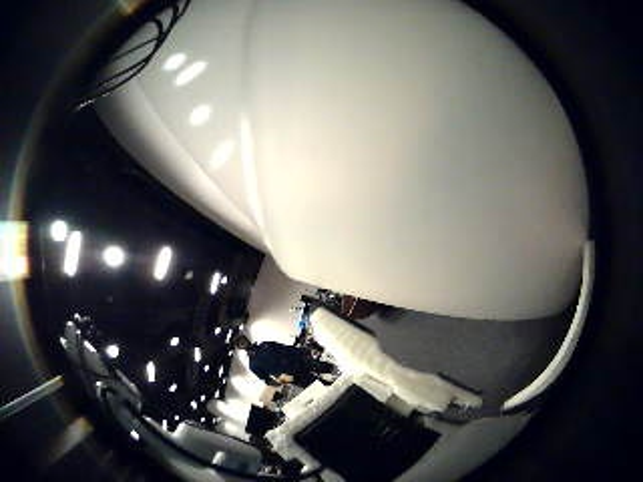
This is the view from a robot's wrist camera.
Q: Is the spot at pixel x=376, y=326 more than 0.2 metres from where the picture was taken?
A: Yes
Q: camera to the spot at pixel x=195, y=340 distance pls
In meters, please. Tell me briefly.
A: Somewhere near 3.07 metres.
Q: How far away from the viewer does the spot at pixel x=280, y=296 sit? In meters, please. Tell me briefly.
A: 5.77 metres.
Q: Estimate the camera's range to the spot at pixel x=266, y=306. In meters, please. Tell me briefly.
A: About 5.65 metres.
Q: How far from the camera would you say the spot at pixel x=274, y=302 is? In meters, please. Tell me briefly.
A: Approximately 5.69 metres.
Q: what is distance between the spot at pixel x=272, y=324 and the spot at pixel x=274, y=302
In meters, please. Tell me briefly.
A: roughly 0.89 metres
Q: How far away from the viewer does the spot at pixel x=252, y=320 sit? In meters, please. Tell me briefly.
A: Looks like 5.46 metres.
